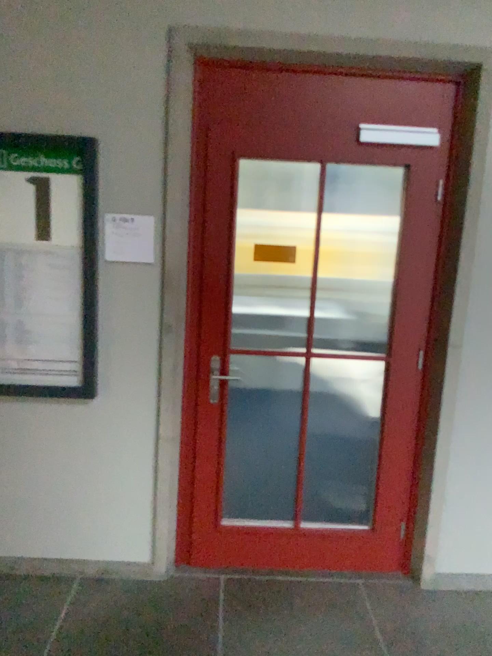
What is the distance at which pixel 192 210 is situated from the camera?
239cm

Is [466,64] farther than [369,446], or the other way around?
[369,446]

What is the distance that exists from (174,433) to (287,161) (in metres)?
1.33

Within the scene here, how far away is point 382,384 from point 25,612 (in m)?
1.85

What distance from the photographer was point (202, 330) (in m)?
2.49

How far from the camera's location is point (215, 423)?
8.40ft

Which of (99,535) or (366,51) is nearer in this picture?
(366,51)

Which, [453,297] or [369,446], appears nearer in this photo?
[453,297]

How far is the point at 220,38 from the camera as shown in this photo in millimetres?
2197

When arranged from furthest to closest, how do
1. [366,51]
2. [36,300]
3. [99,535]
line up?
1. [99,535]
2. [36,300]
3. [366,51]

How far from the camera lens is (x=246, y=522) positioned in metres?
2.64

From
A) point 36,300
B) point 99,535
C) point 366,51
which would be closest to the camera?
point 366,51

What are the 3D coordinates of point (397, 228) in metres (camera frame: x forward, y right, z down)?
(2.43, 0.68, -0.42)

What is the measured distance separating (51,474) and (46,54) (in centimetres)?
184

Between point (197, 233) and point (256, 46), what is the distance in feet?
2.63

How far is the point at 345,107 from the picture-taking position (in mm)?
2369

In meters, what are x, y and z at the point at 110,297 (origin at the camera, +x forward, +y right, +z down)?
(2.40, -0.60, -0.10)

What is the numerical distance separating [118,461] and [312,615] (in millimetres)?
1106

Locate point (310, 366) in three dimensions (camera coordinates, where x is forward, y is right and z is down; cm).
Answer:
(250, 30, 21)

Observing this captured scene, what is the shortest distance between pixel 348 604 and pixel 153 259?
1786 millimetres

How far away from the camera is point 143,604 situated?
238cm

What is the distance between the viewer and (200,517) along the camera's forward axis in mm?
2635

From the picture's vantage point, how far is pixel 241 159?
2367mm
